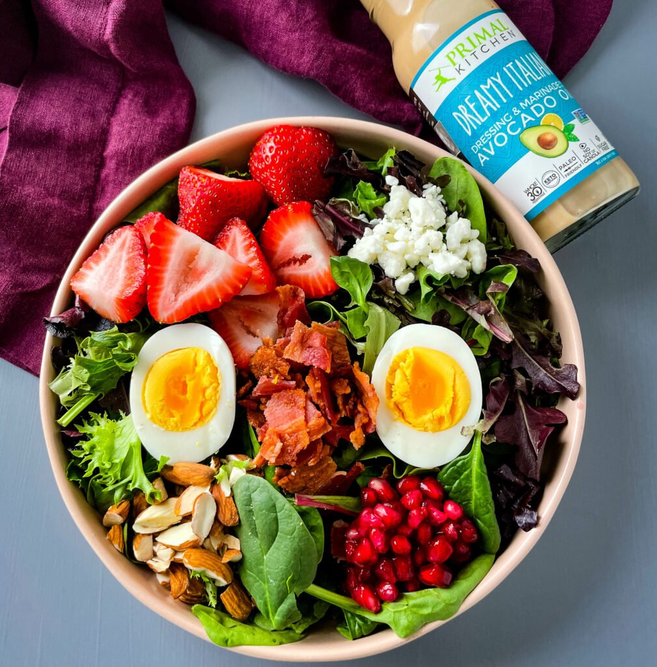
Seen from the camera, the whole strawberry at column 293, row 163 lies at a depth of 38.7 cm.
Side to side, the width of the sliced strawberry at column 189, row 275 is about 3.5 cm.
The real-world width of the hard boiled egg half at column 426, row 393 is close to 4.0 cm.
